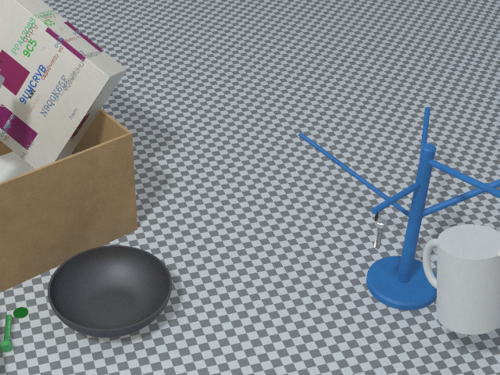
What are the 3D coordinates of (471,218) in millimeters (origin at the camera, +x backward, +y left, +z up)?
(-1320, -340, -47)

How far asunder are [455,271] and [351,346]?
0.189 metres

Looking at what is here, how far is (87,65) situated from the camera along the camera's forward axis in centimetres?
113.9

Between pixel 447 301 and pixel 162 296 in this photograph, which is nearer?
pixel 447 301

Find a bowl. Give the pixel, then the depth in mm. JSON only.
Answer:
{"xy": [109, 291], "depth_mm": 1159}

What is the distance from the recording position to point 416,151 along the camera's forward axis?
4.795 feet

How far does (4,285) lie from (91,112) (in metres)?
0.262

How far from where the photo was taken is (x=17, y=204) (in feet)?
3.606

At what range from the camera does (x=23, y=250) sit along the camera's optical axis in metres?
1.145

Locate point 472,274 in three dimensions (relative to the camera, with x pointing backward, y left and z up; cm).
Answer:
(-97.6, -25.2, -9.9)

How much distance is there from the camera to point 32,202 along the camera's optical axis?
111.4cm

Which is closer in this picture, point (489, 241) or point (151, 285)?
point (489, 241)

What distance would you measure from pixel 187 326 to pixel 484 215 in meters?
0.511

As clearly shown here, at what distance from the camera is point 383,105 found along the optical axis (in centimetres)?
157.8

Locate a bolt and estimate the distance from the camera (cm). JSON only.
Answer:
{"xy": [6, 341], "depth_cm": 106.6}

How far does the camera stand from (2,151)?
1.413 m

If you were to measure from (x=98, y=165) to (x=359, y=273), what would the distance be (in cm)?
39.4

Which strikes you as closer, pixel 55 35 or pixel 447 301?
pixel 447 301

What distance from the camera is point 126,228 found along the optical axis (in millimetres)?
1253
